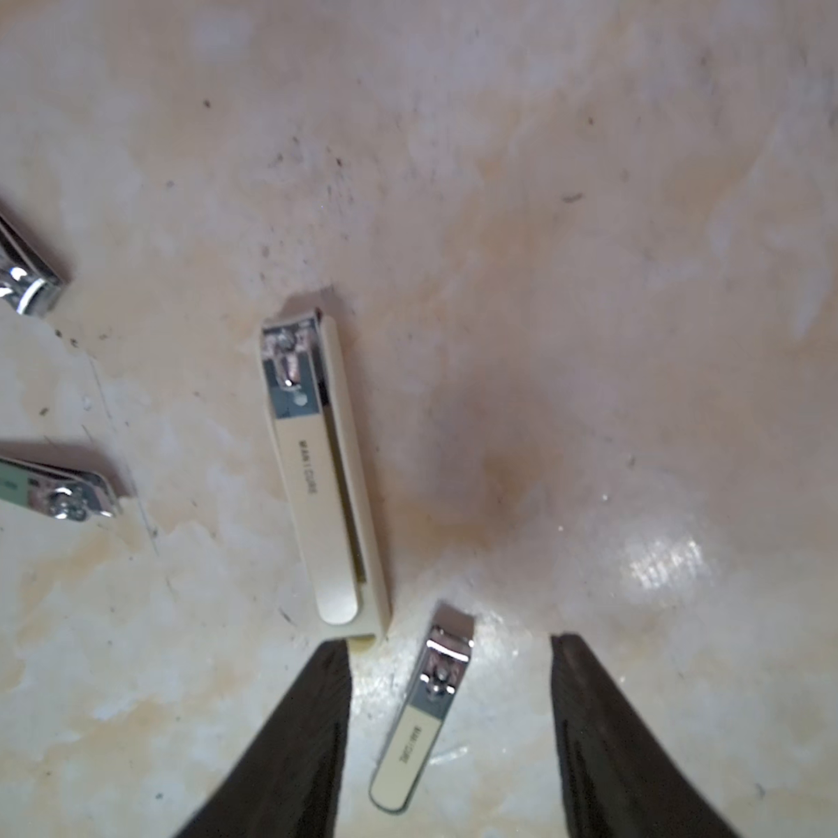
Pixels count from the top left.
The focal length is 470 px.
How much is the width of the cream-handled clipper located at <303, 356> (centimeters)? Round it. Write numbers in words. Two centimetres.
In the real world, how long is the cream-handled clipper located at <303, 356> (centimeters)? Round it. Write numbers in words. Eight centimetres.
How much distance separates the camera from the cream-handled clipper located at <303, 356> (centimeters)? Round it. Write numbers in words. Twelve centimetres.
